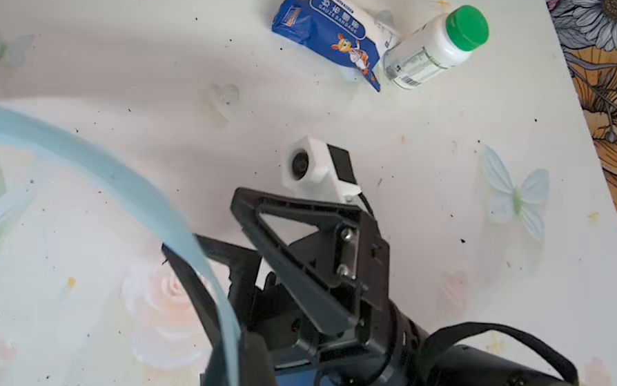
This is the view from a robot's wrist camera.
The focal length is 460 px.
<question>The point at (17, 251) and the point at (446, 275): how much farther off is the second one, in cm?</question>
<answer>18.6 centimetres</answer>
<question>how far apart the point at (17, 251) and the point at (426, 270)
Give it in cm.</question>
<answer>37.6 centimetres</answer>
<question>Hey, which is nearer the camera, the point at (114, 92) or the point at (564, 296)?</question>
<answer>The point at (114, 92)</answer>
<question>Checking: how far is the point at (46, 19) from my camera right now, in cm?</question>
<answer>36.1 centimetres</answer>
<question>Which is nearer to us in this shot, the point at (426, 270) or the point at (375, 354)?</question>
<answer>The point at (375, 354)</answer>
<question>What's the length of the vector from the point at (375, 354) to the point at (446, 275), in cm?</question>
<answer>27.3 centimetres</answer>
